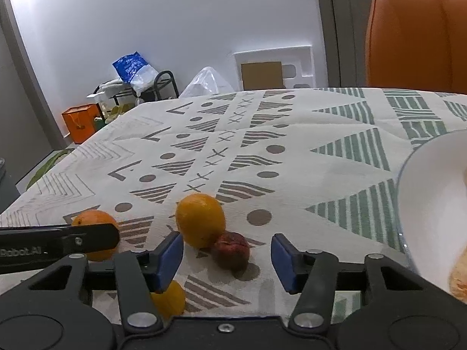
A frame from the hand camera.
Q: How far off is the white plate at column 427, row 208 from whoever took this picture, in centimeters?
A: 15.6
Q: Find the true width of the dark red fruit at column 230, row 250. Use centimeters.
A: 2.4
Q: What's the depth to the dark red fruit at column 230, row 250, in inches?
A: 6.9
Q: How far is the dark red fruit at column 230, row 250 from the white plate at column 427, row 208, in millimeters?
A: 137
